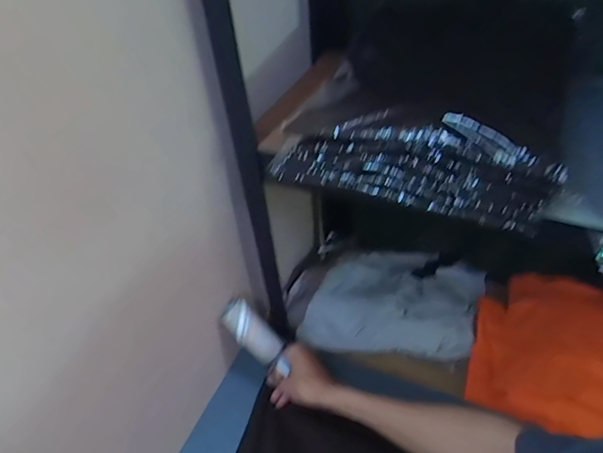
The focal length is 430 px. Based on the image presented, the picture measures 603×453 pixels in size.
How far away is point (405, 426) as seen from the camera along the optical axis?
0.545 m

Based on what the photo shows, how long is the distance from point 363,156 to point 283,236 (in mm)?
638

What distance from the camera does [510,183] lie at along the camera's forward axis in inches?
14.56

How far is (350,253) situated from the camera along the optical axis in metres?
1.029

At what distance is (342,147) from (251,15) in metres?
0.432

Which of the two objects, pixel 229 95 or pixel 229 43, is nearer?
pixel 229 43

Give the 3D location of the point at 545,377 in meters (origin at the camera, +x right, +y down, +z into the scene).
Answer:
(0.380, 0.234, 0.668)

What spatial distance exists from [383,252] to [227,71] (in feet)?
2.072

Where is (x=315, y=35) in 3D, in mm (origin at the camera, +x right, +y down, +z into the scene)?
(24, -331, 745)

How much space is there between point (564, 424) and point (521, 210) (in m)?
0.459

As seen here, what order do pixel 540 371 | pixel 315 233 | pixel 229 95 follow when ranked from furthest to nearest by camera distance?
1. pixel 315 233
2. pixel 540 371
3. pixel 229 95

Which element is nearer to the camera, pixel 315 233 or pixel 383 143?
pixel 383 143

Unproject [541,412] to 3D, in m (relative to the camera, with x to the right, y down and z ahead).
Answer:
(0.372, 0.287, 0.664)

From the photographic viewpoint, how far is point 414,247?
3.188 feet

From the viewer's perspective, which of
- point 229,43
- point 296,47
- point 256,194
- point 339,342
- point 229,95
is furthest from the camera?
point 339,342

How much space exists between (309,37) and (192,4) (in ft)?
1.080

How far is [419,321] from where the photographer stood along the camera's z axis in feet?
2.646

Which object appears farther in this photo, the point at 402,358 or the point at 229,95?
the point at 402,358

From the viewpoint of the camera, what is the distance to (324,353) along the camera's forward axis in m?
0.796

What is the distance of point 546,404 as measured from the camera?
0.661 meters

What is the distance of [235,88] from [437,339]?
1.927 ft

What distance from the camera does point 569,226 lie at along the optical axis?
1.278 ft

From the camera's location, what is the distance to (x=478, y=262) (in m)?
0.937
